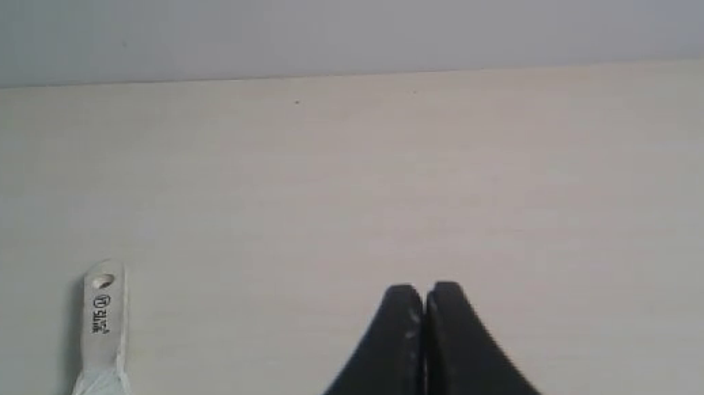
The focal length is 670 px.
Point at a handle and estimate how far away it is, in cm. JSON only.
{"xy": [103, 333], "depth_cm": 39.4}
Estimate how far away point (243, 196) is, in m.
0.508
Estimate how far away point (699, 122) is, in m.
0.557
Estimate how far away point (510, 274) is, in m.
0.413
